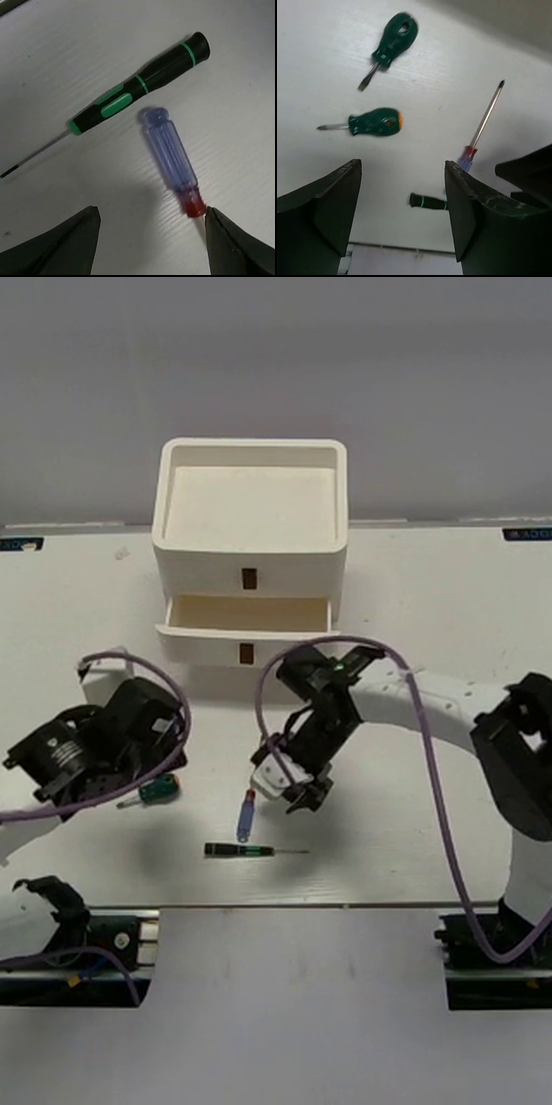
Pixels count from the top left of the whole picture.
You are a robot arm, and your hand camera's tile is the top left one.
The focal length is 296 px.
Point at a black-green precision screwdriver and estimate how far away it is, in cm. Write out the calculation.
Location: (137, 85)
Opposite edges: (29, 154), (207, 42)
Span in the image = sqrt((207 - 29)**2 + (154 - 42)**2) = 210 px
Actual span ~ 12.8 cm
Distance from the camera = focal length * actual span / span in the image = 296 * 12.8 / 210 = 18.0 cm
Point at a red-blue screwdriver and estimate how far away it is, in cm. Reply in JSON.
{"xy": [169, 158], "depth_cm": 18.7}
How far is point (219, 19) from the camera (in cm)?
19.8
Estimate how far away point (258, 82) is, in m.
0.209
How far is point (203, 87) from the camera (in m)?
0.199
